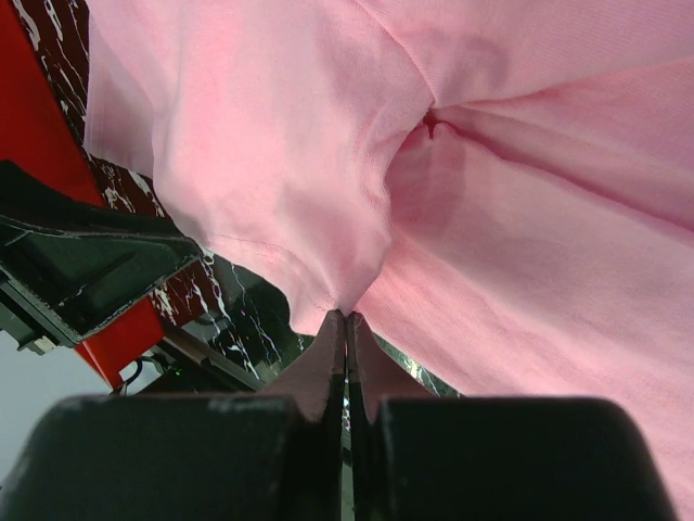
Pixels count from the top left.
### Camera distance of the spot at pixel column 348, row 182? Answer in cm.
approx. 16.2 cm

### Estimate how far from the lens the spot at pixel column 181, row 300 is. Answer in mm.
approx. 405 mm

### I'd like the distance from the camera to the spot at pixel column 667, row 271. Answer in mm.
approx. 118 mm

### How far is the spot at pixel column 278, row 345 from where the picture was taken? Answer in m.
approx. 0.314 m

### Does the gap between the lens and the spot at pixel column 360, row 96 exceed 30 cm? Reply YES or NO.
NO

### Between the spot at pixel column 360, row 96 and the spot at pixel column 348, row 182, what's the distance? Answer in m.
approx. 0.033 m

